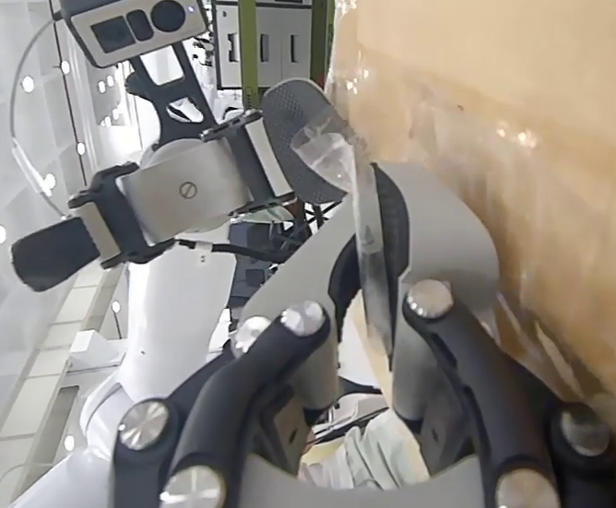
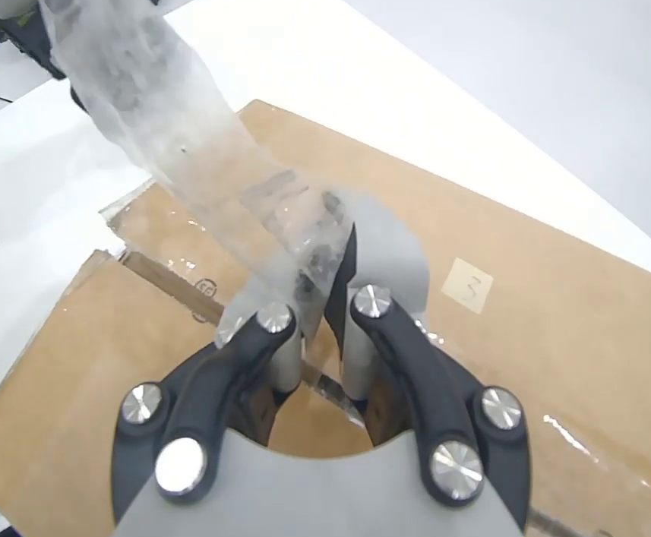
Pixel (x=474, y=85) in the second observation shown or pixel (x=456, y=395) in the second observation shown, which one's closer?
pixel (x=456, y=395) in the second observation shown
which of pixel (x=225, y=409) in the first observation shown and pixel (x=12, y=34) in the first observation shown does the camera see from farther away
pixel (x=12, y=34) in the first observation shown
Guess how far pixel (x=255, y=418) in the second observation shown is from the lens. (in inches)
3.2 inches
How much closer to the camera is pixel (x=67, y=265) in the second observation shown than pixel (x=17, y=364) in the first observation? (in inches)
217.1 inches
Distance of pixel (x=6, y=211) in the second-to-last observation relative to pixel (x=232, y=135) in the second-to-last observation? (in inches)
261.3 inches
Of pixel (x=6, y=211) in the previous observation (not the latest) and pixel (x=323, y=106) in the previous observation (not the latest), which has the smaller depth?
pixel (x=323, y=106) in the previous observation (not the latest)
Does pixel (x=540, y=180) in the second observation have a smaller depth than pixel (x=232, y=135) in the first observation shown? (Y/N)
N
